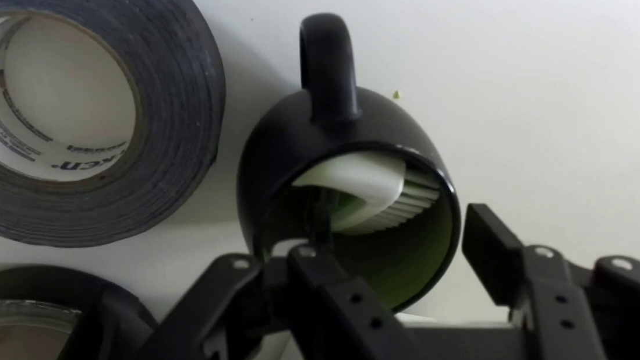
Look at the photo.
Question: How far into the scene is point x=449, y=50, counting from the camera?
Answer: ~0.261 m

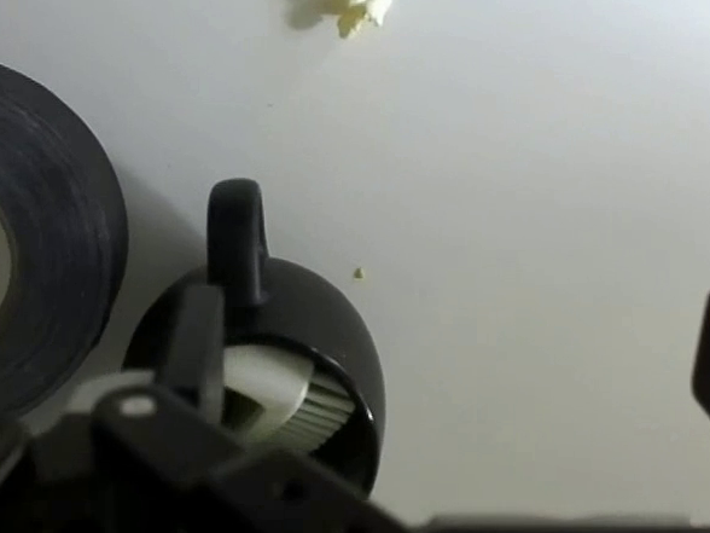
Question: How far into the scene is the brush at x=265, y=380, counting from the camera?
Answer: ~0.302 m

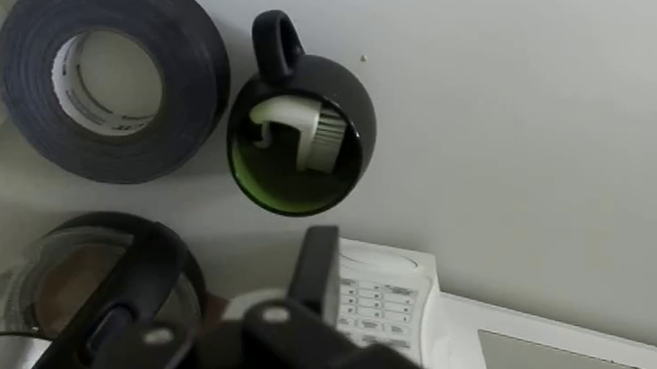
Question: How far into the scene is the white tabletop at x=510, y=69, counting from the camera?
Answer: ~0.505 m

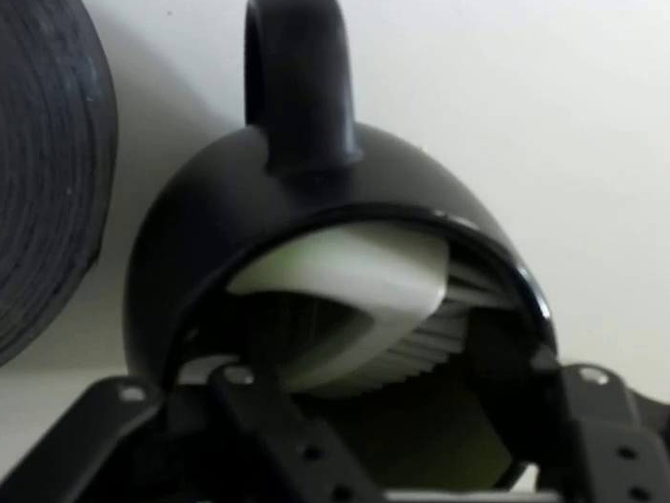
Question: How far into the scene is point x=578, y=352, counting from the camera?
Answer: ~0.299 m

